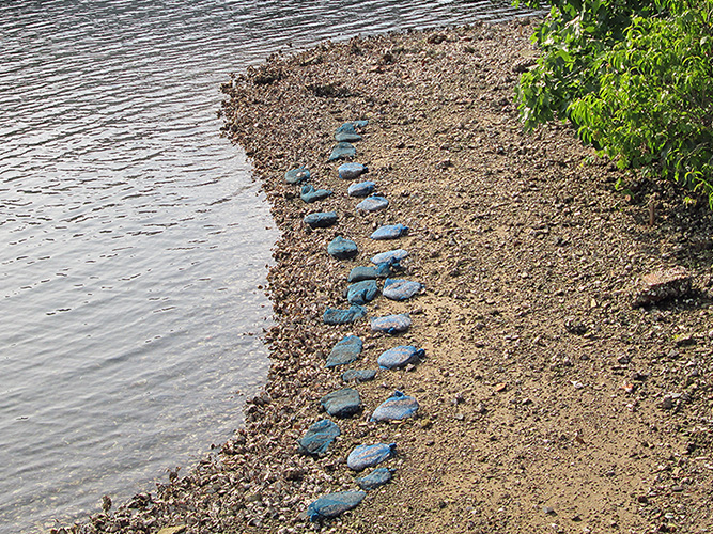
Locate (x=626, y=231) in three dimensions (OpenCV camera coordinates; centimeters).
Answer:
(367, -49, 1169)

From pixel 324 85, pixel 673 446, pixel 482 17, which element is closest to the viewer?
pixel 673 446

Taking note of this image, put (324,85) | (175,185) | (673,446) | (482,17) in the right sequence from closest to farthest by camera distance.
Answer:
(673,446) < (175,185) < (324,85) < (482,17)

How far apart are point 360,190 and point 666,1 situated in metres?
6.82

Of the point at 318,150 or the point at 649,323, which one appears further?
the point at 318,150

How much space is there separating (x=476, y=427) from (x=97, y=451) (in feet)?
15.0

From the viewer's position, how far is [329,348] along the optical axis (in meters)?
11.4

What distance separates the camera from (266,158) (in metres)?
19.0

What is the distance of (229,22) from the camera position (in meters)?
33.1

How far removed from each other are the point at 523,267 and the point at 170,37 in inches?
919

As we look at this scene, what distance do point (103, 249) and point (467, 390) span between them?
8490 mm

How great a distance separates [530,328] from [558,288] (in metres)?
0.91

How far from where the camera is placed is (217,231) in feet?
52.7

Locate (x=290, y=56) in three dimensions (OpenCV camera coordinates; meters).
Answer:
(-2.15, -6.86, 27.55)

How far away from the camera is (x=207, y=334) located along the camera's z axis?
1258cm

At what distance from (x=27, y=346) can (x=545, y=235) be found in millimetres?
7816

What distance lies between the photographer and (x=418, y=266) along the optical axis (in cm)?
1257

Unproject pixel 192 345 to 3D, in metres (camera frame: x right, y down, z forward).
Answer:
(-2.39, 1.15, 12.31)

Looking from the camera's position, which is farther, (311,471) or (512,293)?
(512,293)

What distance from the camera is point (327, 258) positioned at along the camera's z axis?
13.8m

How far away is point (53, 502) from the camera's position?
9412 millimetres

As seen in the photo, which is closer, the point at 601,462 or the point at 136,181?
the point at 601,462

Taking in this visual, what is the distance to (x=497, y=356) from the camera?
33.1ft
